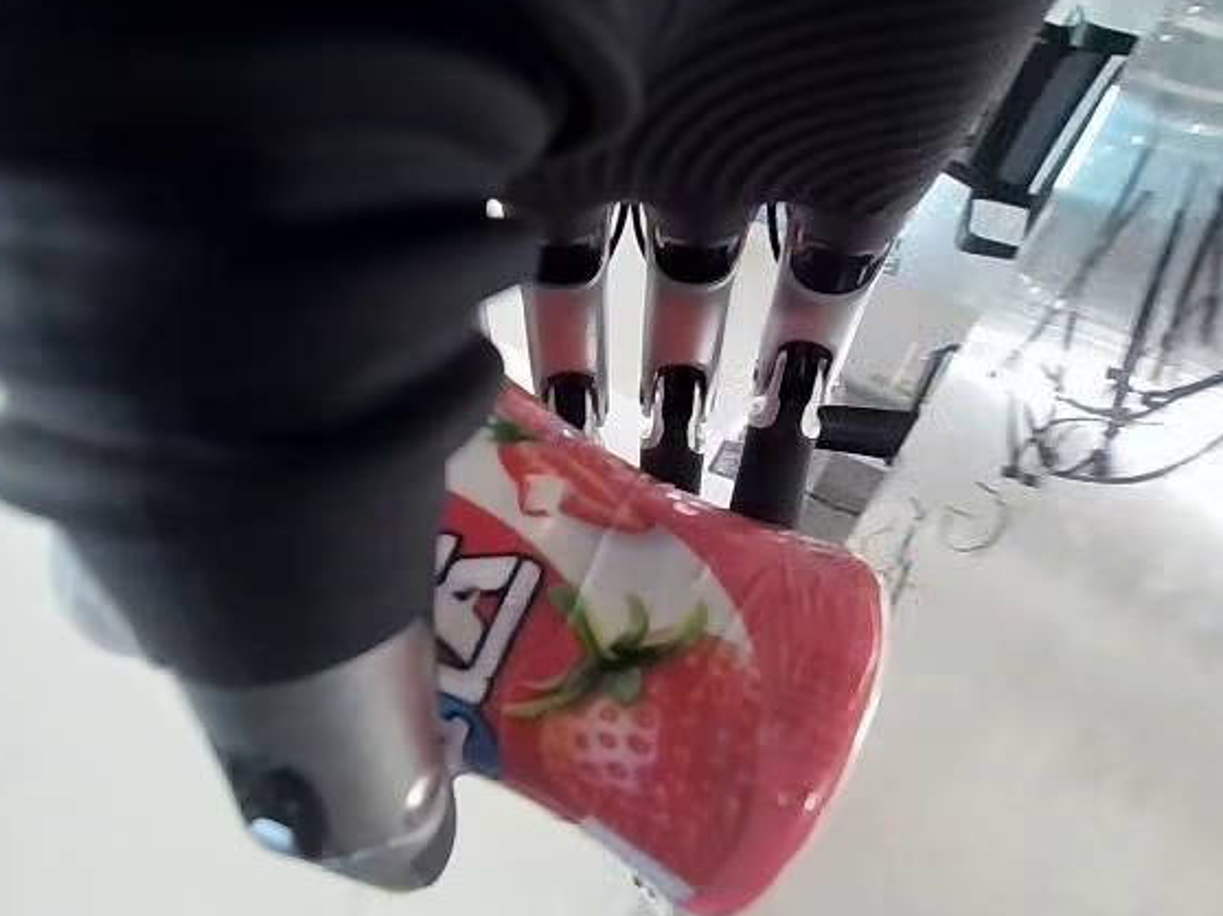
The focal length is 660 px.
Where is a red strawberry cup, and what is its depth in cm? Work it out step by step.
Position in the image: (658, 658)
Edges: (552, 808), (703, 504)
Span in pixels = sqrt((703 - 552)^2 + (808 - 504)^2) = 339 px
True span: about 5.0 cm
Depth = focal length * true span / span in pixels = 660 * 5.0 / 339 = 9.7 cm
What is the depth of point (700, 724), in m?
0.089
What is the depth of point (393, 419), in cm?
5.4
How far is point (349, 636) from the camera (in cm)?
6.3
